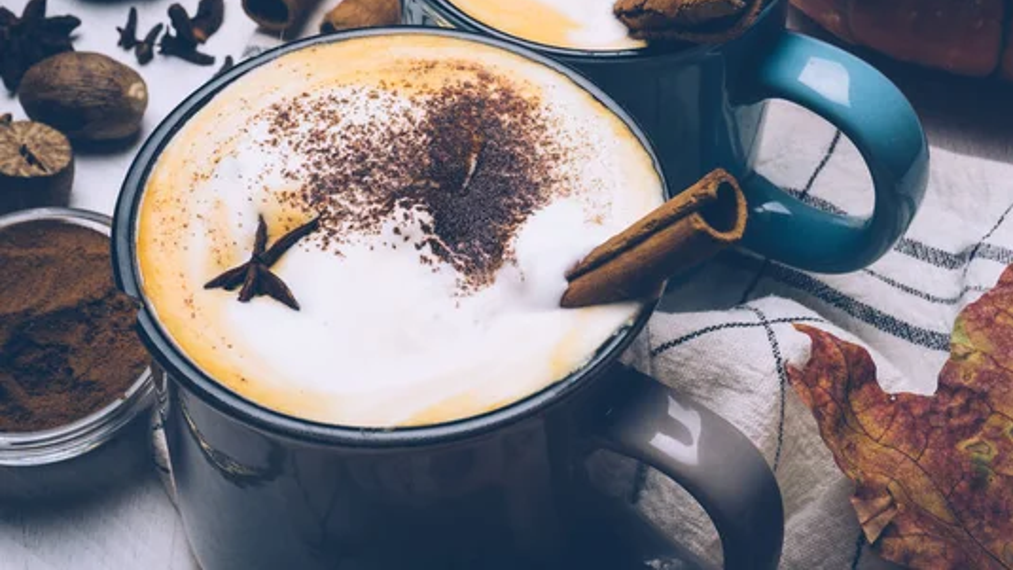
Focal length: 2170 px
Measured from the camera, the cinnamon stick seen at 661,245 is 33 cm away.
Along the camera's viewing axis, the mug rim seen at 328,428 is 32 cm out.
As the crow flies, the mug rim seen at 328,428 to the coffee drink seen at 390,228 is 4 cm.
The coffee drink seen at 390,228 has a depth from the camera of 34 cm.
